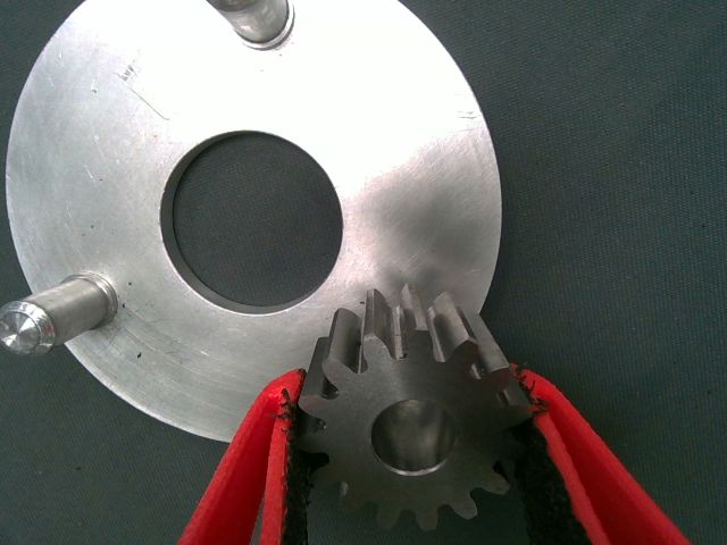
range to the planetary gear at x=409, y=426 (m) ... 0.082
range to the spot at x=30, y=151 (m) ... 0.116
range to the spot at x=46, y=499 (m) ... 0.150
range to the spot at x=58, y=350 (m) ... 0.136
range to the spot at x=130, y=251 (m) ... 0.122
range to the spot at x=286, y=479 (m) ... 0.066
